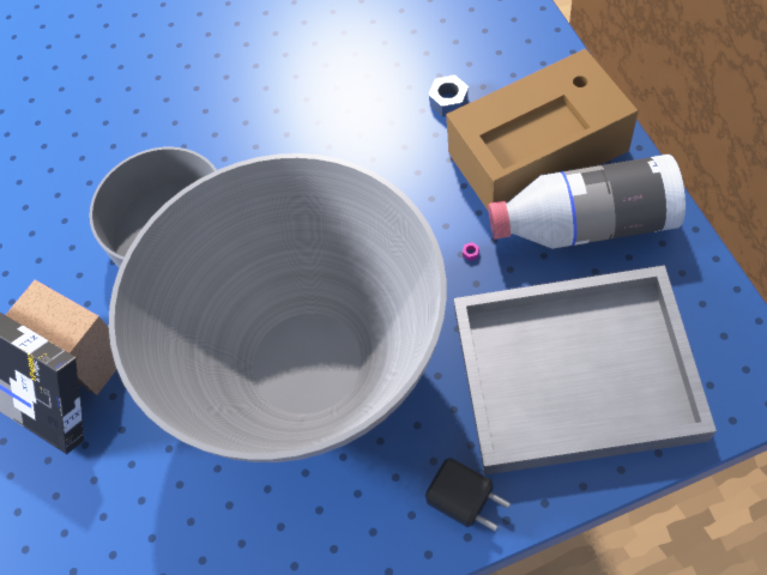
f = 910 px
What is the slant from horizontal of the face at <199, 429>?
Around 65°.
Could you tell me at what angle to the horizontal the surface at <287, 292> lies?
Around 50°.
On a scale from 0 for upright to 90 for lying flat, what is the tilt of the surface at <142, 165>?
Around 1°.
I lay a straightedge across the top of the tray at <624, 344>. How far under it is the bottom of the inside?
Around 1.5cm.
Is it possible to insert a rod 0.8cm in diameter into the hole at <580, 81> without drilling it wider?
Yep.
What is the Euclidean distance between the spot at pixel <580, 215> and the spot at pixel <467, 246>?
Around 10.1cm.
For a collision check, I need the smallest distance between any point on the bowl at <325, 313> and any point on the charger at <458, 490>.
Around 6.3cm.
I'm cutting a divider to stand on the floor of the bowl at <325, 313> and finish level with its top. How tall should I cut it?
Around 12.4cm.
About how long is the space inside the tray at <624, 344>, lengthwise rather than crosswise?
Around 15.4cm.
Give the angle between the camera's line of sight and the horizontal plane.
Around 62°.
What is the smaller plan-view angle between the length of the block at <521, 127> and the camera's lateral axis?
Around 27°.
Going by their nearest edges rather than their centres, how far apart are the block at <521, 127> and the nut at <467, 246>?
Around 3.3cm.
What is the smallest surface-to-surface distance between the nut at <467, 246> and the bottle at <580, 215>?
Around 1.6cm.
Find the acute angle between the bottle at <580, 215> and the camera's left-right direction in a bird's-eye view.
Around 8°.
